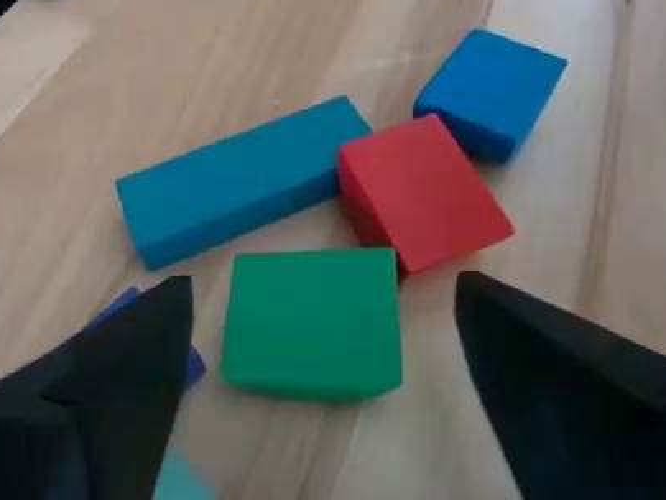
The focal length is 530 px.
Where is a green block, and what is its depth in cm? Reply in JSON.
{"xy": [313, 313], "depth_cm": 11.7}
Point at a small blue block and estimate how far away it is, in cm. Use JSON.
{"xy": [489, 89], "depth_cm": 14.7}
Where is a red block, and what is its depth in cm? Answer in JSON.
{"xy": [423, 209], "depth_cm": 13.0}
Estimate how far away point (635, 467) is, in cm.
6.0
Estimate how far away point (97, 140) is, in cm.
17.5
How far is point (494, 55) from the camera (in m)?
0.15
